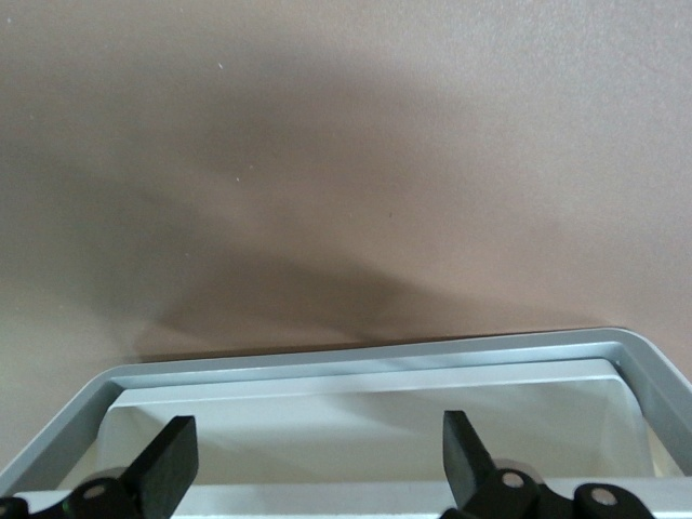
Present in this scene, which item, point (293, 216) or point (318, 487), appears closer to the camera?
point (318, 487)

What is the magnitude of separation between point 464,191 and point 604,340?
95mm

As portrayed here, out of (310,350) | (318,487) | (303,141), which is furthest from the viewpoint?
(310,350)

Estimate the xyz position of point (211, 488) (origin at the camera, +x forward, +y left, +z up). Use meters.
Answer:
(0.152, 0.051, -0.082)

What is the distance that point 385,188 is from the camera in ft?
0.587

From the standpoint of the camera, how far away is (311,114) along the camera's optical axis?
0.551 feet

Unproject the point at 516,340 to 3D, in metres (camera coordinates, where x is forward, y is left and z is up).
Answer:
(0.201, -0.080, -0.037)

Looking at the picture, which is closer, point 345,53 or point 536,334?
point 345,53

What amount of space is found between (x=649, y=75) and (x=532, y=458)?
0.573 ft

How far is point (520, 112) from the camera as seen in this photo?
6.23 inches

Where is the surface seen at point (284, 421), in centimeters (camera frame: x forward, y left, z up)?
(21.1, 3.2, -7.9)

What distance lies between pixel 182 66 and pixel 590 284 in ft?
0.649

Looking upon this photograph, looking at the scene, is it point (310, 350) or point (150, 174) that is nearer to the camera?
point (150, 174)

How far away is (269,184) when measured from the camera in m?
0.184

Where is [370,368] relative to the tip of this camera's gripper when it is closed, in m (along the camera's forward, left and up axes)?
(0.043, -0.021, 0.011)

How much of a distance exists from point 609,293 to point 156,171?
0.213 m

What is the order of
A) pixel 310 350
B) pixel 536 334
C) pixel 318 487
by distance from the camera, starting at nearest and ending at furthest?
pixel 318 487
pixel 536 334
pixel 310 350

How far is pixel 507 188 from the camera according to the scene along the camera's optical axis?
173mm

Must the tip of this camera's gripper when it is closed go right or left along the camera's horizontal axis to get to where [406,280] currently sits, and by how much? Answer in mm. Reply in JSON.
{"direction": "right", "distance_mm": 37}

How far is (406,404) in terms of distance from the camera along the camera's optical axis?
20.0cm

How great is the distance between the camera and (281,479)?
0.748ft

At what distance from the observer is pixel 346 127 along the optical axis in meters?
0.169

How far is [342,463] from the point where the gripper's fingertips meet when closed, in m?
0.069

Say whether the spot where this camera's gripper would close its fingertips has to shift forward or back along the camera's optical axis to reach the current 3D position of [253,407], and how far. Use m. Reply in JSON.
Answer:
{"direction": "forward", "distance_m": 0.045}

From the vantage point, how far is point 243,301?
216 millimetres

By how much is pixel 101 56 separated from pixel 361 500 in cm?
19.5

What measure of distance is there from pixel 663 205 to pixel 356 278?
5.19 inches
